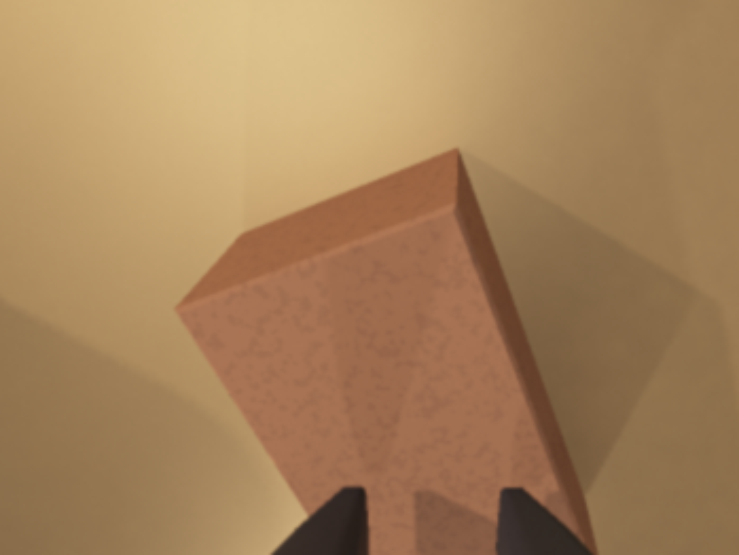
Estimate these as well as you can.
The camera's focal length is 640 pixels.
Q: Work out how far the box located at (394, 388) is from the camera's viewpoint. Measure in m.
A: about 0.108 m
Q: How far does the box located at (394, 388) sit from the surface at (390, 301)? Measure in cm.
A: about 1.6 cm
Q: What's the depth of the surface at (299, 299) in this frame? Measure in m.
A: about 0.104 m
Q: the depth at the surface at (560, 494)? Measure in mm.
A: about 112 mm
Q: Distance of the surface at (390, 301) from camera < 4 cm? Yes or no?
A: no
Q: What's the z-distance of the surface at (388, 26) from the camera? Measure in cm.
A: about 12.4 cm
